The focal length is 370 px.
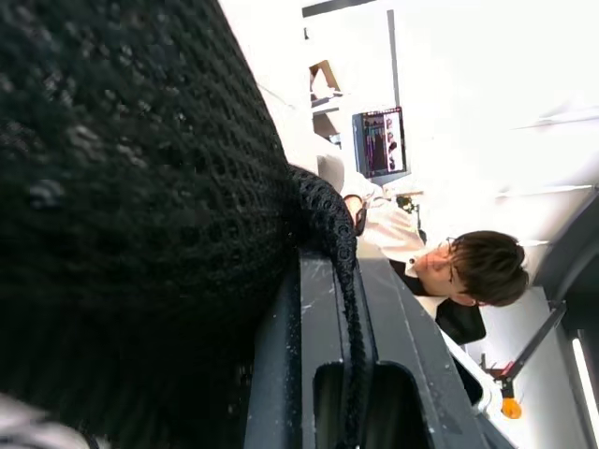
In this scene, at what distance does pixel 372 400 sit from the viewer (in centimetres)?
6.1

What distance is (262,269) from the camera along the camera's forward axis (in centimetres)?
7.6

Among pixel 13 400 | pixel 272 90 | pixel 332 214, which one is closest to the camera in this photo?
pixel 13 400

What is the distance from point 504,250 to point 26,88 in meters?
1.027

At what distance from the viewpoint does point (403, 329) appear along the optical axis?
6.4 cm

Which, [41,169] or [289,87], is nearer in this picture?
[41,169]

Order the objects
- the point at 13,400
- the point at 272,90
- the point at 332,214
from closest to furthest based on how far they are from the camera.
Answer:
the point at 13,400, the point at 332,214, the point at 272,90

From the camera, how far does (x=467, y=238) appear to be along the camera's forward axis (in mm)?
963

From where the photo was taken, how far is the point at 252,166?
0.235 ft

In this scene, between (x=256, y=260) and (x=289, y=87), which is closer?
(x=256, y=260)

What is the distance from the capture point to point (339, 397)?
60 mm

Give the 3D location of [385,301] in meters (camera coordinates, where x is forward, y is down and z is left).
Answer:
(0.069, 0.014, -0.016)

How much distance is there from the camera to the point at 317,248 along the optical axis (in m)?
0.078

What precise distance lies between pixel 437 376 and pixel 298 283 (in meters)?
0.028

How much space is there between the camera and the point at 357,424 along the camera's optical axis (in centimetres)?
6.2

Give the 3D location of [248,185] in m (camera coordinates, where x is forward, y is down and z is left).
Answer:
(0.071, -0.008, 0.010)

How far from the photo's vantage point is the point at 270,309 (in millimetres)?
77

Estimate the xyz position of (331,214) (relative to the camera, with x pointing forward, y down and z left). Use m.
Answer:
(0.081, -0.002, -0.007)

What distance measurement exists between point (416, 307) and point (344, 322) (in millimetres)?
16

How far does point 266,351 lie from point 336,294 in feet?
0.054

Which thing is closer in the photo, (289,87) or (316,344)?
(316,344)

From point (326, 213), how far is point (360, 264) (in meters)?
0.014
